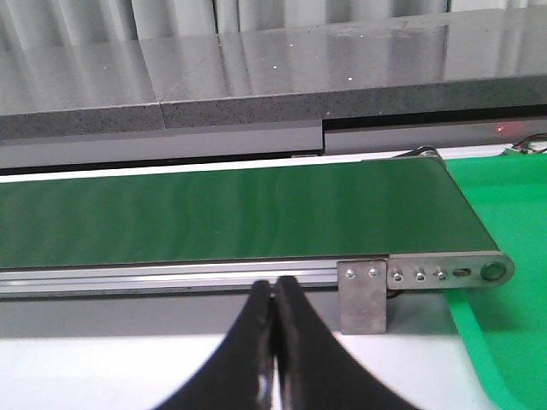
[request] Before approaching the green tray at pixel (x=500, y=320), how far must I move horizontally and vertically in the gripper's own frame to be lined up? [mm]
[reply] You'd move 172 millimetres to the right and 131 millimetres down.
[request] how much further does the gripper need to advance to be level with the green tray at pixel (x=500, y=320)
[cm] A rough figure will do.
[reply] Roughly 17 centimetres ahead of the tips.
